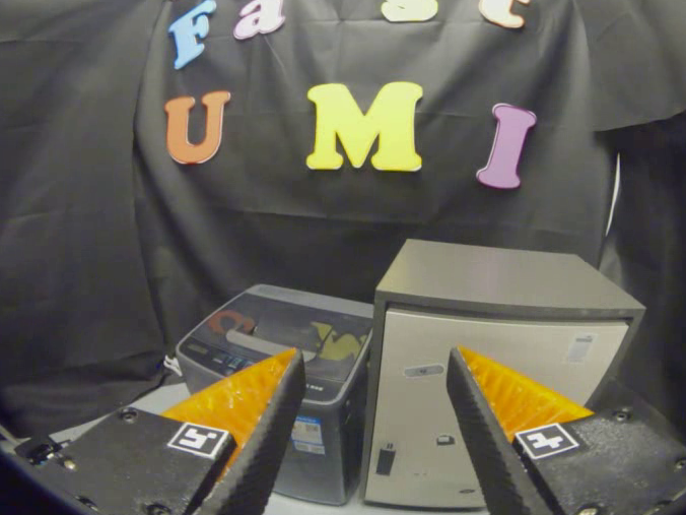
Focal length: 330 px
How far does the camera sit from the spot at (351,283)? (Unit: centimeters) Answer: 110.9 cm
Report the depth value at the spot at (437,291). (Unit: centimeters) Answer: 40.2 cm
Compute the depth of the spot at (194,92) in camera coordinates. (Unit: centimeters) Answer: 104.3 cm
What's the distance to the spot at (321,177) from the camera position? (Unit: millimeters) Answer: 1003 mm
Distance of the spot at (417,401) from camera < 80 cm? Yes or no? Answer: yes
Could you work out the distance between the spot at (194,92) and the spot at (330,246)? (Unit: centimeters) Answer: 89.2 cm
